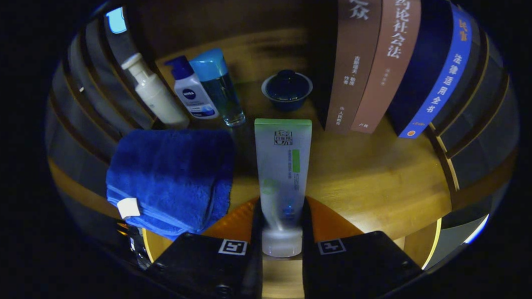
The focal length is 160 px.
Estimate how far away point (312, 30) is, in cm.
22.2
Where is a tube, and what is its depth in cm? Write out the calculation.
Pixel: (282, 172)
Endpoints: (259, 188), (306, 188)
Span in the image = 306 − 259 = 47 px
Actual span ≈ 3.1 cm
Distance = focal length × actual span / span in the image = 160 × 3.1 / 47 = 10.6 cm
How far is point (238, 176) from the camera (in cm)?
20.4
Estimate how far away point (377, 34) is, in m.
0.098
